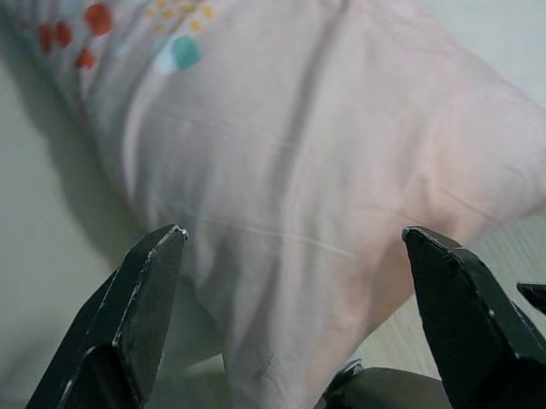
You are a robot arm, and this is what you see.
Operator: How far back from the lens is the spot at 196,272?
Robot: 0.252 metres
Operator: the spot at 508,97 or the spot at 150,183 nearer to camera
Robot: the spot at 150,183
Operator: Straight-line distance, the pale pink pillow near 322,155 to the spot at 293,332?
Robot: 0.125 metres
